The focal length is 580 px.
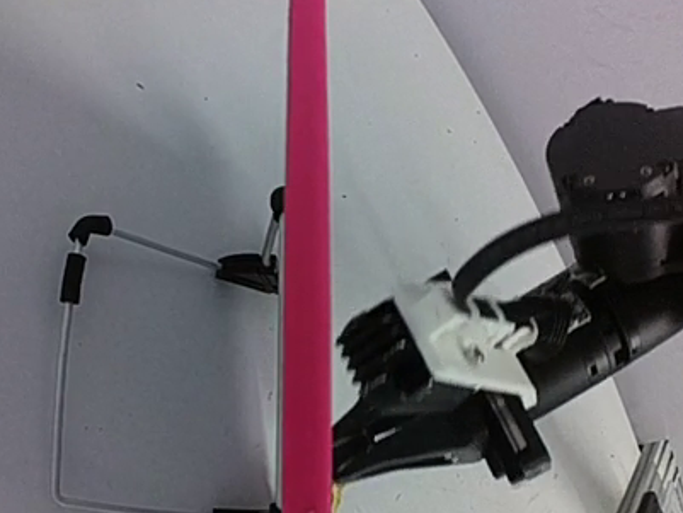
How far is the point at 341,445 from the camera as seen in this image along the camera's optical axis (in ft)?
0.886

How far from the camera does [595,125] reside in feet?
0.729

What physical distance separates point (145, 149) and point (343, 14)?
314 millimetres

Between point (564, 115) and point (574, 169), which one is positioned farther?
point (564, 115)

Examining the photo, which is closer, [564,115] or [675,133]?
[675,133]

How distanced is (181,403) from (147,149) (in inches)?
6.51

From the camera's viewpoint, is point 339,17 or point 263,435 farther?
point 339,17

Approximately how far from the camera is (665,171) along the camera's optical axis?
195mm

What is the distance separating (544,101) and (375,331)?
0.606m

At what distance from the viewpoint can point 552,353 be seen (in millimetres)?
245

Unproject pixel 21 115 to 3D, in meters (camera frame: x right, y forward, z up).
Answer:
(-0.193, 0.307, 0.087)

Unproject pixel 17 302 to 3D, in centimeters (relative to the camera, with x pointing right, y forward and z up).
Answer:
(-17.0, 27.3, -2.4)

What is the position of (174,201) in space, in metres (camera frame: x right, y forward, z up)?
(-0.107, 0.362, 0.035)

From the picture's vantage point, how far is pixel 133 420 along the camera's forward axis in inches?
11.59

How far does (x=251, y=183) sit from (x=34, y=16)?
19.7 centimetres

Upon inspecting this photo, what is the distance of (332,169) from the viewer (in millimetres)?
476

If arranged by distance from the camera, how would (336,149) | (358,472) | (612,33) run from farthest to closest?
(612,33), (336,149), (358,472)

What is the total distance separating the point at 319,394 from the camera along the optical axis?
7.1 cm

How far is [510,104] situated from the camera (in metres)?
0.723

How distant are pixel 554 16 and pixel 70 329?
0.645 metres

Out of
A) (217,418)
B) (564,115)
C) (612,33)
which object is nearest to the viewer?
(217,418)

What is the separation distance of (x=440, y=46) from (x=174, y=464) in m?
0.591

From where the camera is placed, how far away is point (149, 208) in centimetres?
34.7
